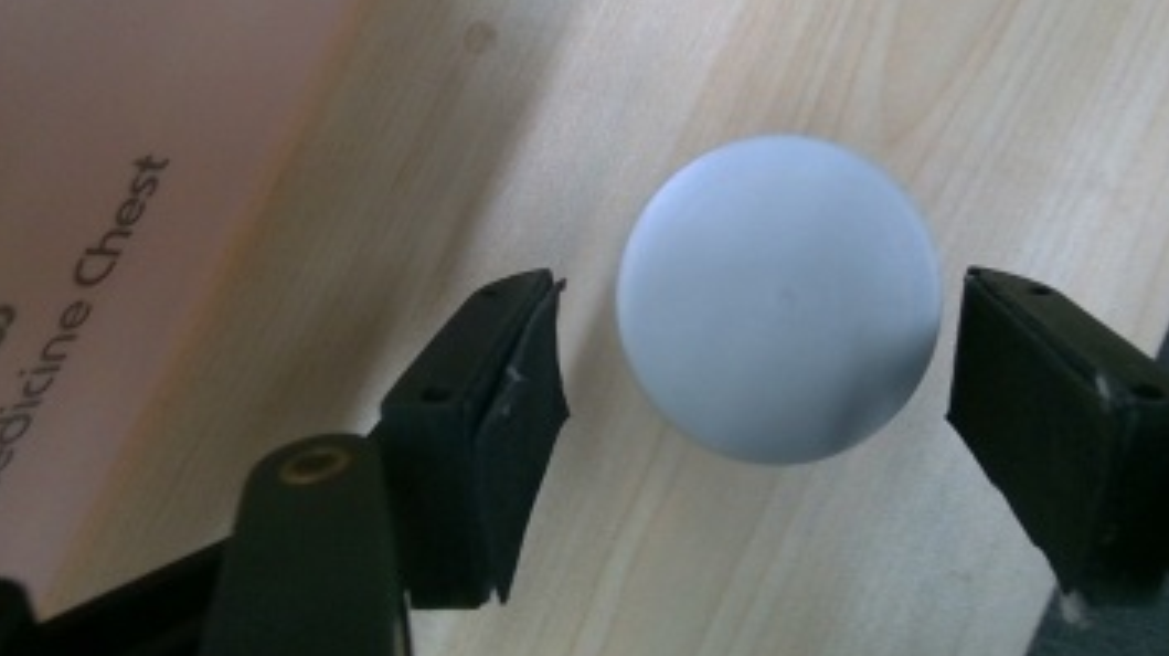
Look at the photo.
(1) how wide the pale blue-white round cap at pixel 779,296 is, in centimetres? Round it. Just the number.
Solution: 4
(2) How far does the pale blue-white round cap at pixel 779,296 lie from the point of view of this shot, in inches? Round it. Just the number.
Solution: 4
